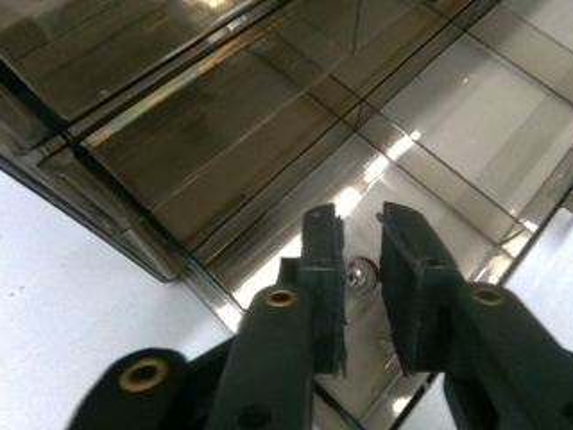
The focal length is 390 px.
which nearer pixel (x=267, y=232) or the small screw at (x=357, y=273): small screw at (x=357, y=273)
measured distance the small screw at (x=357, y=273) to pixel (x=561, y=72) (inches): 5
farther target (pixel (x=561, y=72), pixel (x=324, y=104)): pixel (x=561, y=72)
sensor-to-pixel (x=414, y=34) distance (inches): 5
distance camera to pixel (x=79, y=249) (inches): 5
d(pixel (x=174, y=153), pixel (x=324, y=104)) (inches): 2
